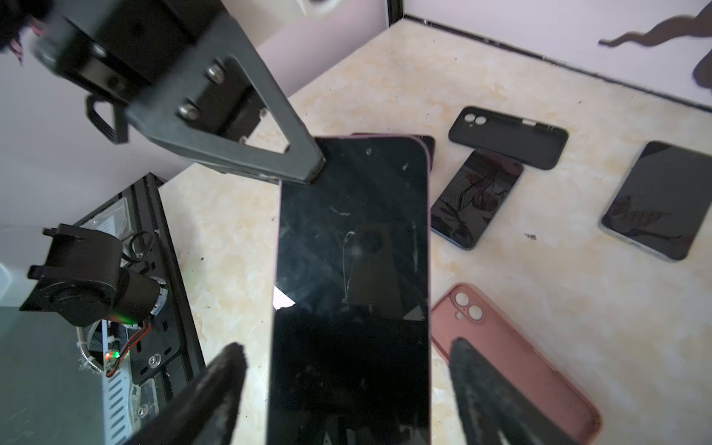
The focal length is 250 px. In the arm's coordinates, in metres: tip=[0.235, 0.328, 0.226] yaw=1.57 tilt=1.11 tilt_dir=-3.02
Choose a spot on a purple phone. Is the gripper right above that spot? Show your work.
Purple phone: pixel (351, 269)
Going straight down, the gripper lands at: (348, 357)
Error right in the image ~ 0.004 m
Error up in the image ~ 0.029 m
Image right, in the arm's axes = (cos(yaw), sin(yaw)) = (cos(1.57), sin(1.57)) = (0.001, 1.000)
Image up, in the arm's axes = (-sin(yaw), cos(yaw)) = (-1.000, 0.001)
Move = error right * image right + error up * image up = 0.004 * (0.001, 1.000) + 0.029 * (-1.000, 0.001) = (-0.029, 0.004) m
Goal = tip + move = (0.235, 0.328) + (-0.029, 0.004) = (0.206, 0.332) m
Length of the move = sqrt((-0.029)**2 + 0.004**2) = 0.029 m
Lined up (within 0.02 m)? 0.029 >= 0.02, so no
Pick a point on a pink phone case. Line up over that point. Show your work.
Pink phone case: pixel (516, 366)
Going straight down, the gripper lands at: (348, 357)
Error right in the image ~ 0.127 m
Error up in the image ~ 0.012 m, ignoring height (the point only appears below the landing spot because of the viewpoint)
Image right, in the arm's axes = (cos(yaw), sin(yaw)) = (cos(1.57), sin(1.57)) = (0.001, 1.000)
Image up, in the arm's axes = (-sin(yaw), cos(yaw)) = (-1.000, 0.001)
Move = error right * image right + error up * image up = 0.127 * (0.001, 1.000) + 0.012 * (-1.000, 0.001) = (-0.012, 0.127) m
Goal = tip + move = (0.235, 0.328) + (-0.012, 0.127) = (0.223, 0.455) m
Length of the move = sqrt((-0.012)**2 + 0.127**2) = 0.128 m
Lined up to begin with (within 0.02 m)? 0.128 >= 0.02, so no
